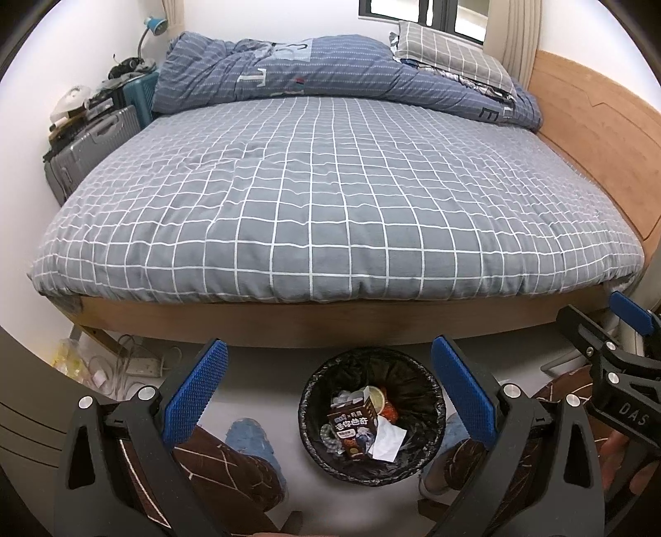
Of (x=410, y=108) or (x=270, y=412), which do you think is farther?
(x=410, y=108)

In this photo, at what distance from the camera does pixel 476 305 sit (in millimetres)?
395

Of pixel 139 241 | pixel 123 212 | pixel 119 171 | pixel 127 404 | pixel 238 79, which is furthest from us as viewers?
pixel 238 79

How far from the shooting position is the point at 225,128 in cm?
63.3

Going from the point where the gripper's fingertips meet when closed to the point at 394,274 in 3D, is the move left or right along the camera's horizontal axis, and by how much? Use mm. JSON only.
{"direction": "right", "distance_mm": 85}

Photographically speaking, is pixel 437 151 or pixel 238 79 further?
pixel 238 79

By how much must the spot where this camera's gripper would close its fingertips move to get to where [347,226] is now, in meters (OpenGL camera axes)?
(0.026, 0.095, -0.199)

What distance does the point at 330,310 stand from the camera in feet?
1.272

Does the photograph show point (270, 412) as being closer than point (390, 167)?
No

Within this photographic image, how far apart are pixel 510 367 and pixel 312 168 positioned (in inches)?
35.69

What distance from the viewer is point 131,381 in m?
0.626

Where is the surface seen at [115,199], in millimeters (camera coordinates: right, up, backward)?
(-435, 148, -370)

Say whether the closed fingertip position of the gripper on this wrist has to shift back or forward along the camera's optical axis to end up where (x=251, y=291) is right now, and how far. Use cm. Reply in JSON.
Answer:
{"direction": "forward", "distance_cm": 18.9}

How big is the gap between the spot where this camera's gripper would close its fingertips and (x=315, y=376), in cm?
37.0

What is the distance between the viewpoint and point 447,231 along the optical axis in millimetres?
331

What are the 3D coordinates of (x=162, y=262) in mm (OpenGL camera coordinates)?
(-235, 14, -306)

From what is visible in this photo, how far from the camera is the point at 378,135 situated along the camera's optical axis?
1.922 ft

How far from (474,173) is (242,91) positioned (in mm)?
972

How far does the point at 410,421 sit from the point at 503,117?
1.394 metres

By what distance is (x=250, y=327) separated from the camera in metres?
0.431

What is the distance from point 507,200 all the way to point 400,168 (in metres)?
0.243

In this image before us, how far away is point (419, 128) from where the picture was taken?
26.74 inches

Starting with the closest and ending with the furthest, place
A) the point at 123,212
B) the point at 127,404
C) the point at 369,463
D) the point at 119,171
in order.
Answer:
the point at 127,404 < the point at 123,212 < the point at 369,463 < the point at 119,171

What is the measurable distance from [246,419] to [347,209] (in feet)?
2.010

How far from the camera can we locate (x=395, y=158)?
0.488m

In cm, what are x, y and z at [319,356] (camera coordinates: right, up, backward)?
(-2.7, -25.6, -74.7)

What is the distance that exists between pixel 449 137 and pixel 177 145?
2.646 feet
